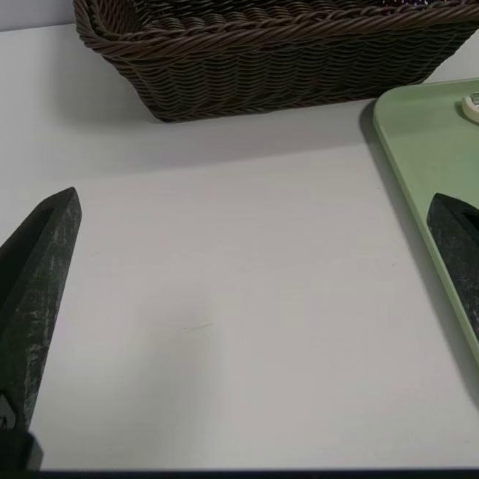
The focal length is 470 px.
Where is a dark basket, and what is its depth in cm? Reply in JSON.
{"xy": [296, 27], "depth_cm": 28.5}
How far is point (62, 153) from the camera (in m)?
0.371
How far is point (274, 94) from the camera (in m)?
0.369
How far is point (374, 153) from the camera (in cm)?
35.5
